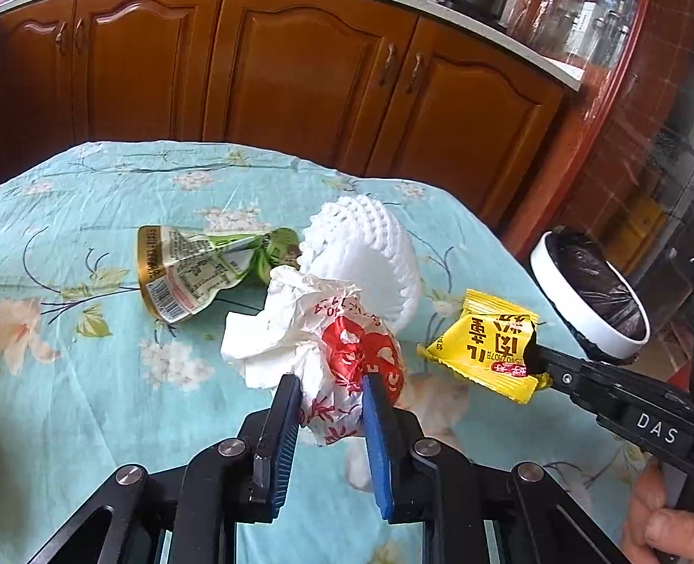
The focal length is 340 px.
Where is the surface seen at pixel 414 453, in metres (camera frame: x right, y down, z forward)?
(0.017, 0.041, 0.075)

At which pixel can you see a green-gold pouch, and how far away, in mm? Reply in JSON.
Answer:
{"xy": [194, 273], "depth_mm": 193}

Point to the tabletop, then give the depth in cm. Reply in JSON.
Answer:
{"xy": [82, 421], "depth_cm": 12.8}

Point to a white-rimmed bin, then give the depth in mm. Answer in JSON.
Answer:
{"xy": [590, 293], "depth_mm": 430}

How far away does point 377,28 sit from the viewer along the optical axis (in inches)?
24.94

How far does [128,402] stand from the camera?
0.482 feet

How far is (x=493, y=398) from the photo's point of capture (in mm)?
217

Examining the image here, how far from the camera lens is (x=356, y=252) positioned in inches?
6.37

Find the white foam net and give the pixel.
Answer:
(367, 259)

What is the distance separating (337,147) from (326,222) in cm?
75.1

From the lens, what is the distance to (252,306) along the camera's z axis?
0.721 ft

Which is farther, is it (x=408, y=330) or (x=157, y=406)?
(x=408, y=330)

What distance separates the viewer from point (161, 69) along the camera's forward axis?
0.663 metres

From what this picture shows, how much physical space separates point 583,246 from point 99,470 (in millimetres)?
579

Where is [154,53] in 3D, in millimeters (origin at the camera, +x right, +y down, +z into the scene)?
(-472, -587, 628)

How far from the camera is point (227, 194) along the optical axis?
0.310 meters

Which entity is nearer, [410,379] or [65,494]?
[65,494]

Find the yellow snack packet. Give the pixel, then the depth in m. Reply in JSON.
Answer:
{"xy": [484, 346], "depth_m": 0.154}

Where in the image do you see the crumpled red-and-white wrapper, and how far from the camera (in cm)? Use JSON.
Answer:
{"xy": [339, 343], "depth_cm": 12.0}

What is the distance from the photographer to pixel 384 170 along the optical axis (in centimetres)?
89.6

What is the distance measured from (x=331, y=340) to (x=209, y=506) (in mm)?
74

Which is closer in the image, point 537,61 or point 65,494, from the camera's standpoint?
point 65,494

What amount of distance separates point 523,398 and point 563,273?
0.393 metres
